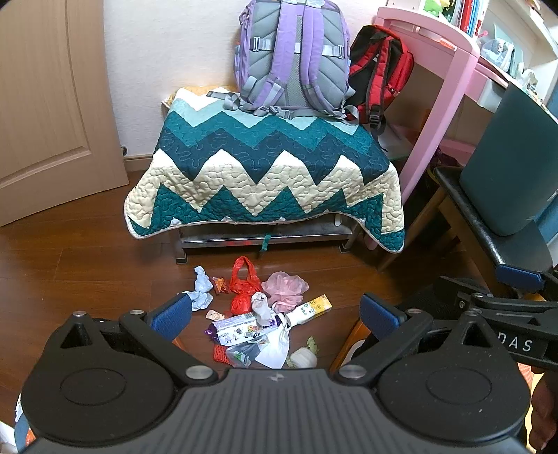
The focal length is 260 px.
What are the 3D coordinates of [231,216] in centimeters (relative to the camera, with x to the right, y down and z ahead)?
(-10.8, -3.9, 62.1)

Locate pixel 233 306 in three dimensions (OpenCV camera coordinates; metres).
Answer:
(-0.114, 0.197, 0.670)

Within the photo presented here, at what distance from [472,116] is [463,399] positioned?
5.029 feet

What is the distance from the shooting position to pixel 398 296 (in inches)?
31.14

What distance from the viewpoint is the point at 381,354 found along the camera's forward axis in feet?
0.21

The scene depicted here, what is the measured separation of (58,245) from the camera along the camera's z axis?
711 millimetres

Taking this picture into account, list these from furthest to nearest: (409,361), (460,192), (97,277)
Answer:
1. (97,277)
2. (460,192)
3. (409,361)

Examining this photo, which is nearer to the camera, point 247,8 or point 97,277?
point 247,8

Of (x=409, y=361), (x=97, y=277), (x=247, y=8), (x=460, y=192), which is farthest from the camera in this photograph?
(x=97, y=277)

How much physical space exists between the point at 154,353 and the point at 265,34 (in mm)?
776

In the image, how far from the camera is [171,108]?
649 millimetres

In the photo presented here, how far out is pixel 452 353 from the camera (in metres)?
0.06

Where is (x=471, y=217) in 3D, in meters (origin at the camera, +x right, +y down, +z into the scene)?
(0.423, -0.033, 0.451)

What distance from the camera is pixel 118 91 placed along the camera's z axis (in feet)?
2.35

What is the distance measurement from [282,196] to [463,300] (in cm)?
49.6

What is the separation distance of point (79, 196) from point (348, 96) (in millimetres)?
1066

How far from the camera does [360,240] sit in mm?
914

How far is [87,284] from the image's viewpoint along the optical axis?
0.66m

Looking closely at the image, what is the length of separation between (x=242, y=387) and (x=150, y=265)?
31.12 inches

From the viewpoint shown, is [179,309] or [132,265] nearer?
[179,309]

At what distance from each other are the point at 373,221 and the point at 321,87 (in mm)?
414

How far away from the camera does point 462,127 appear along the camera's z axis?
1.04 metres
